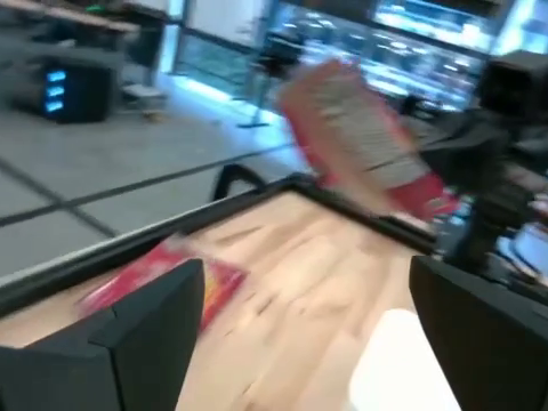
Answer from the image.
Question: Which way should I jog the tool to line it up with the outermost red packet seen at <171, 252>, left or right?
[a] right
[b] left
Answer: b

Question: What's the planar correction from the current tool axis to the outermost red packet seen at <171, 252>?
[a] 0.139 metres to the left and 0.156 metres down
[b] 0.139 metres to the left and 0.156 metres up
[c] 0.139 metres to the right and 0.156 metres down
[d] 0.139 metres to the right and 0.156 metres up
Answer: a

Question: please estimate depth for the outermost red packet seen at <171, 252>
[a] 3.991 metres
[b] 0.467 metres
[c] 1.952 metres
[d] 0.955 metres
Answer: b

